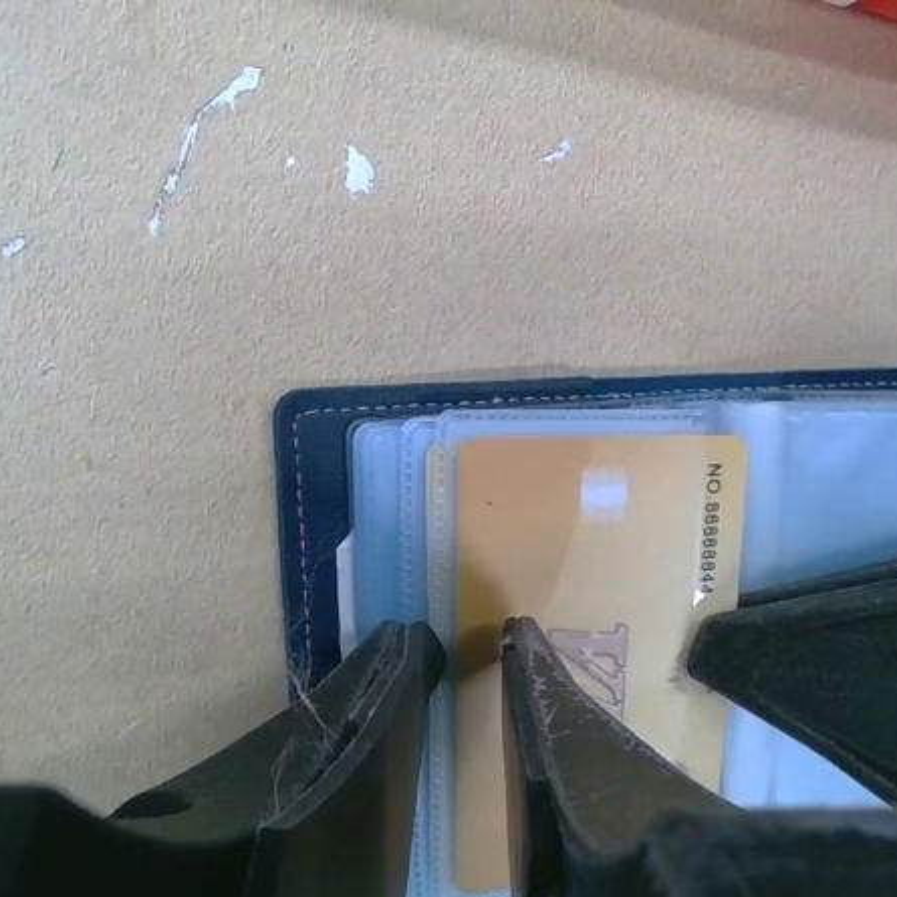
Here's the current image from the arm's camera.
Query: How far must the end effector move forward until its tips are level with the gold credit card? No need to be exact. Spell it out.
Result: two centimetres
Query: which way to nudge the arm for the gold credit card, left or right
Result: right
